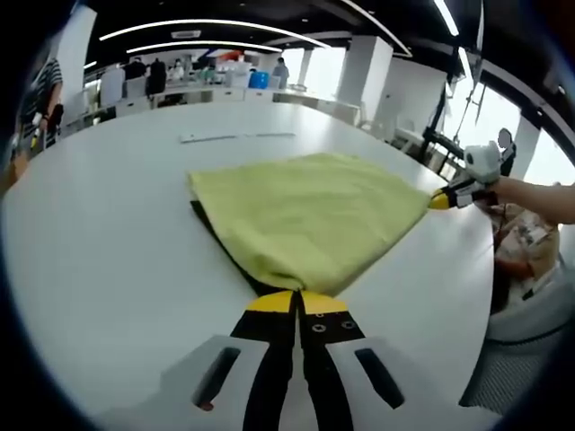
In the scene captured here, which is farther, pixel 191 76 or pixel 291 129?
pixel 191 76

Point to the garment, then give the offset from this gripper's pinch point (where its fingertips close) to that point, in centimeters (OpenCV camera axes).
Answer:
(305,215), offset (1.4, -4.7, 8.5)

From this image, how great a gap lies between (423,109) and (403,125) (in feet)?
6.43

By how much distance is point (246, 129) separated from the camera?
1.465 ft

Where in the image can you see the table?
[98,242]

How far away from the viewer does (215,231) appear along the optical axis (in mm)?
168

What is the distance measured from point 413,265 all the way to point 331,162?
0.24m

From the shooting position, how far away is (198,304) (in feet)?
0.39

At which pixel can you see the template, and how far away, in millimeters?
(261,287), 137 millimeters

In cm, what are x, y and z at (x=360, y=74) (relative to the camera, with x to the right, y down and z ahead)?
(135.9, -287.1, 305.3)

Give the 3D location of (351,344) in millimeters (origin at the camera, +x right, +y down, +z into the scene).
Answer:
(23, 53, 61)

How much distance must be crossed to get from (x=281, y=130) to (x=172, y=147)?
0.29m

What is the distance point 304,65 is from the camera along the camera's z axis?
4.44 m

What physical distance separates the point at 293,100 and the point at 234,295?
9.422ft

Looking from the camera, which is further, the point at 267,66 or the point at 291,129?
the point at 267,66

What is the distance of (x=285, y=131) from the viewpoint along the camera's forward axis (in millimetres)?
488

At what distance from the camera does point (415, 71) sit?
281.7 cm

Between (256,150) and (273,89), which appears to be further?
(273,89)

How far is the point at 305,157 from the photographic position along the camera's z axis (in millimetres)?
349

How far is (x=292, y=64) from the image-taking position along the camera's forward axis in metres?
4.61
